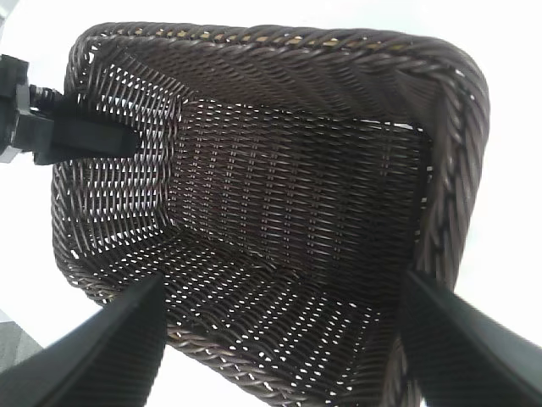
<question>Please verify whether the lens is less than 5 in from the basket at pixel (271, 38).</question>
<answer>no</answer>
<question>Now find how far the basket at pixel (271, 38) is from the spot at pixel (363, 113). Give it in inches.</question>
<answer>Around 3.3 in, point to point.</answer>
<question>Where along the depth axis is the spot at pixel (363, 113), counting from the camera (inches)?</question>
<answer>Depth: 11.4 in.</answer>
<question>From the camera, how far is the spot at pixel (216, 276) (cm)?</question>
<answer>Maybe 32.2 cm.</answer>
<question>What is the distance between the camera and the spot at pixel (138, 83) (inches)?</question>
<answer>The spot at pixel (138, 83) sits about 14.0 in away.</answer>
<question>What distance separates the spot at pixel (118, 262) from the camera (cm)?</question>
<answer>34.4 cm from the camera.</answer>
